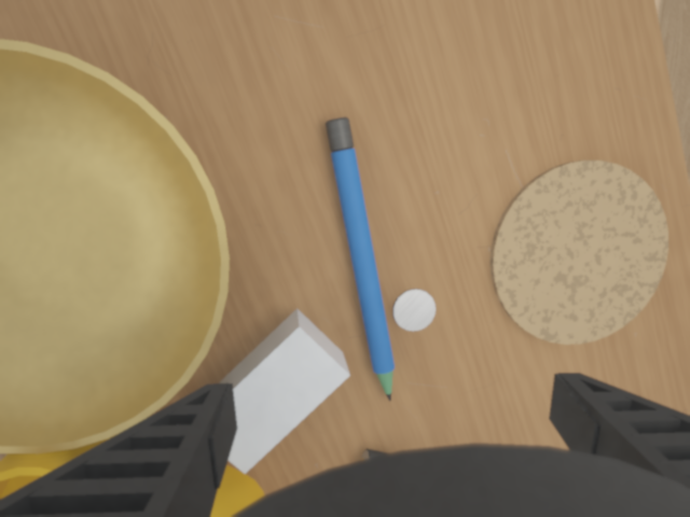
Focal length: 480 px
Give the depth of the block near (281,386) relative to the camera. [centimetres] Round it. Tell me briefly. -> The camera sees the block near (281,386) at a depth of 20 cm.
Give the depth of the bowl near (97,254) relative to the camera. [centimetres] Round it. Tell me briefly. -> The camera sees the bowl near (97,254) at a depth of 20 cm.
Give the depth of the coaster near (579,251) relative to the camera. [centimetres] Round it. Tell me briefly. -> The camera sees the coaster near (579,251) at a depth of 23 cm.
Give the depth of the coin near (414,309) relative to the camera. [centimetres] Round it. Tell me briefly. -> The camera sees the coin near (414,309) at a depth of 23 cm.
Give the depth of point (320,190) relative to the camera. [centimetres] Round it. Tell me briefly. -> The camera sees point (320,190) at a depth of 22 cm.
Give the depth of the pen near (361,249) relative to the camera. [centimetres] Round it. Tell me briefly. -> The camera sees the pen near (361,249) at a depth of 21 cm.
